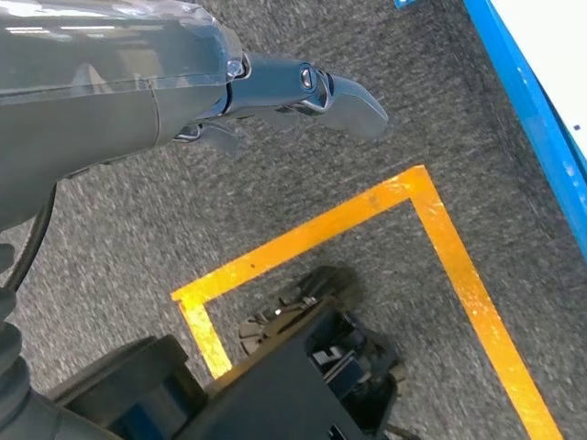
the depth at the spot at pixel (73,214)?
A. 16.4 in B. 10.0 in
A.
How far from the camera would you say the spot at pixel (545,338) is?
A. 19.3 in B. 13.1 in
B.
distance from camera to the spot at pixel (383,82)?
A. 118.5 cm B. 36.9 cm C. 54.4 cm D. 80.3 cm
B.
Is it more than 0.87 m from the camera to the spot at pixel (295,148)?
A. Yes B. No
B.
